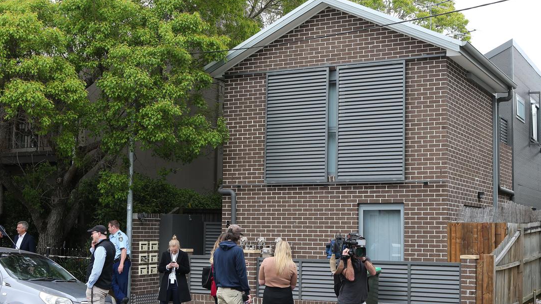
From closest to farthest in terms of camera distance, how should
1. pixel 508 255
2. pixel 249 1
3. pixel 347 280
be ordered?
1. pixel 347 280
2. pixel 508 255
3. pixel 249 1

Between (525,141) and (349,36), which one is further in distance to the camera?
(525,141)

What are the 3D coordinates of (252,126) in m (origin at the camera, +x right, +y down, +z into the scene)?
(-0.39, -0.57, 14.72)

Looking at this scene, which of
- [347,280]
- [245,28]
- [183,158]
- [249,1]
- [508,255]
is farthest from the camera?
[249,1]

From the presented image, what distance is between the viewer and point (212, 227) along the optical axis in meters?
16.5

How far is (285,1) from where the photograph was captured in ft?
73.1

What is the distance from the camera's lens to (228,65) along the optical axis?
48.9 feet

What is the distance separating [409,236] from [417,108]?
2.55 meters

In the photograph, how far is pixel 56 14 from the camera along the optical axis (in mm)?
14930

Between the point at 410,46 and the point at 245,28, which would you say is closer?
the point at 410,46

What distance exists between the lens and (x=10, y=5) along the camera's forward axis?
14167 millimetres

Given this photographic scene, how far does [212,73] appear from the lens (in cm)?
1516

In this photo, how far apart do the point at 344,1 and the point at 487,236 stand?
5.60m

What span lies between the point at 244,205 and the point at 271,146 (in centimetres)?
143

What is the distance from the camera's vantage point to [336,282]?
900cm

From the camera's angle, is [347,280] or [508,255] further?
[508,255]

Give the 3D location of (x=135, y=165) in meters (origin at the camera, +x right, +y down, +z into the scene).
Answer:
(-4.14, 0.42, 20.34)

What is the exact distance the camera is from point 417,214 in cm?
1285

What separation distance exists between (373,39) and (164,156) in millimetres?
5608

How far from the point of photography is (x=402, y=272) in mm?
11795

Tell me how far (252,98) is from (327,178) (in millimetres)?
2586

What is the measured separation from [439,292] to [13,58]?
31.8ft

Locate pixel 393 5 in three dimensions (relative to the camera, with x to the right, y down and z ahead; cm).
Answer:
(590, -701, 3125)
